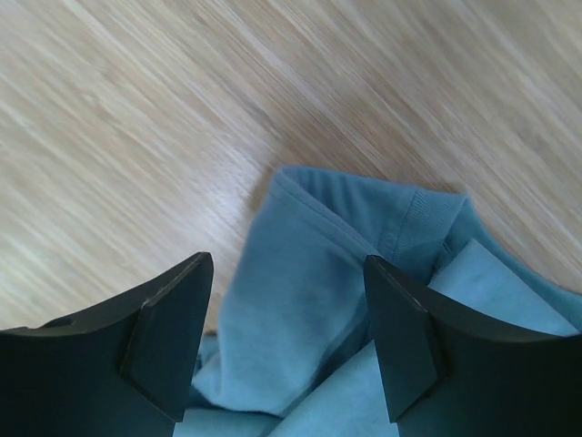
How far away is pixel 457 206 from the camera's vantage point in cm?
15.4

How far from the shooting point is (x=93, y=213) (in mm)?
192

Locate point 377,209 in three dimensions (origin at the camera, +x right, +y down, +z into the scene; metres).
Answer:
(0.038, -0.004, 0.157)

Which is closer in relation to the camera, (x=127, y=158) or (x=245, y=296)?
(x=245, y=296)

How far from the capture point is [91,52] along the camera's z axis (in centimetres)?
16.3

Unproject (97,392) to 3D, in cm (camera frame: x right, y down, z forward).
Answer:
(-3.6, 3.2, 6.5)

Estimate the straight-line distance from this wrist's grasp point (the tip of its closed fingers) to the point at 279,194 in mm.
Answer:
28

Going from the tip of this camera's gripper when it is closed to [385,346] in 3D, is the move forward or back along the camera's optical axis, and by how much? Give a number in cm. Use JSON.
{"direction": "back", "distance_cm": 3.4}

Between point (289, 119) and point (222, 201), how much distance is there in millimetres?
53

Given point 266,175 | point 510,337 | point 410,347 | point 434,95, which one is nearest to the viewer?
point 510,337

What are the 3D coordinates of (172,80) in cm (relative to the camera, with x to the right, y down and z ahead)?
(-5.5, -6.3, 16.2)

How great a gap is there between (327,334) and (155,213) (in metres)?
0.107

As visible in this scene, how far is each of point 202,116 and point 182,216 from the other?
0.053m

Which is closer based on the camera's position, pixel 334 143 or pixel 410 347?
pixel 410 347

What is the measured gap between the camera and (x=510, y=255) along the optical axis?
166 millimetres

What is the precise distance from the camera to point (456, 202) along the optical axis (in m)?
0.154

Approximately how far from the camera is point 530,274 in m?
0.167

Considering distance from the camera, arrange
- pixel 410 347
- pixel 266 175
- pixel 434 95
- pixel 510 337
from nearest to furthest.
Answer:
1. pixel 510 337
2. pixel 410 347
3. pixel 434 95
4. pixel 266 175

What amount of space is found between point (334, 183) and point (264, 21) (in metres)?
0.075

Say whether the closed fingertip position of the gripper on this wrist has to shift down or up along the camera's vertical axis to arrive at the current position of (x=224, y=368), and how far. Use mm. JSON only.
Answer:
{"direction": "down", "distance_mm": 51}

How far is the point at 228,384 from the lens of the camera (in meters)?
0.163

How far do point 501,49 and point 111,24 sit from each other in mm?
167

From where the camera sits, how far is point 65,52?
0.165m

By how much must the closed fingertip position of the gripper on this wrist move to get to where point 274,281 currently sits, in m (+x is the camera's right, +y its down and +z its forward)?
(-0.005, 0.009, 0.004)

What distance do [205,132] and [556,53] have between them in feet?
0.494

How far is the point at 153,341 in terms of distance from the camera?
8.8 centimetres

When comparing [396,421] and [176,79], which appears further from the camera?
[176,79]
